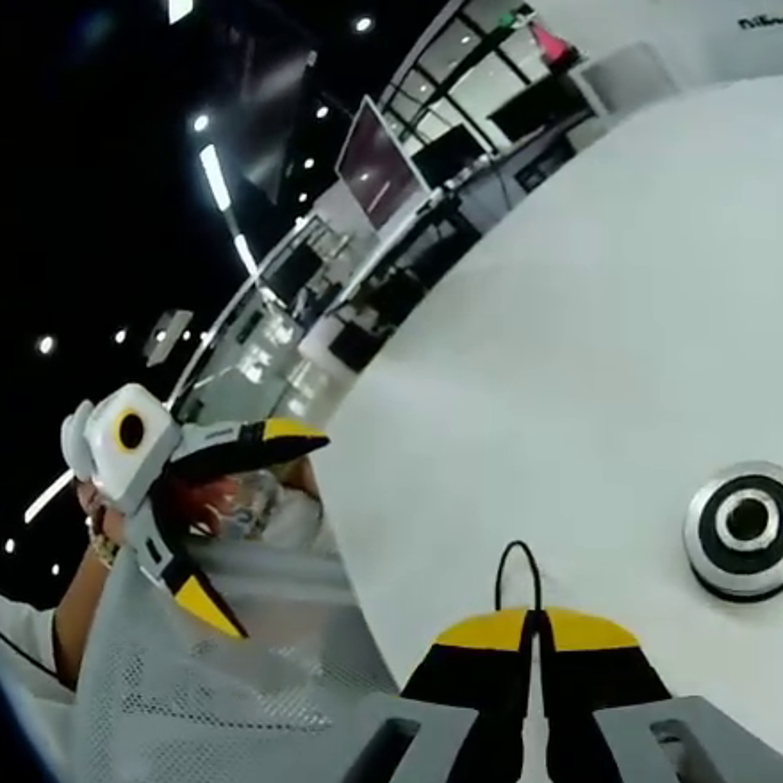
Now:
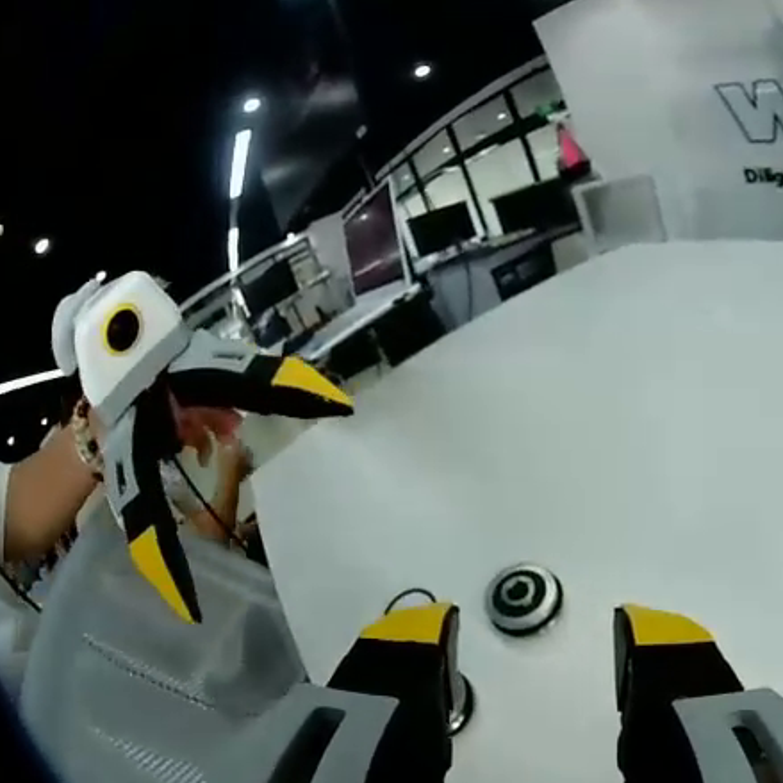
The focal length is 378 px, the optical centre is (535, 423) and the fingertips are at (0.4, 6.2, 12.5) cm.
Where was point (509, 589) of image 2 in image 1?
[729, 524]
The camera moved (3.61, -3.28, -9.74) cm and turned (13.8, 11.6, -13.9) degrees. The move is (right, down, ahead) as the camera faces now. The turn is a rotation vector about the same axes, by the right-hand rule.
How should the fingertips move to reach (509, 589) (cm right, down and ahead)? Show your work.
Same point in image 1: (729, 524)
Lens distortion: too large to triangulate
Estimated depth ≈ 19.4 cm
Right of the camera ≈ -1.5 cm
Down from the camera ≈ 9.2 cm
Offset = (right, down, depth) - fingertips = (-1.5, 9.2, 19.4) - (0.4, 6.2, 12.5) = (-1.9, 3.0, 6.9) cm
Is that point where the fingertips would close? no
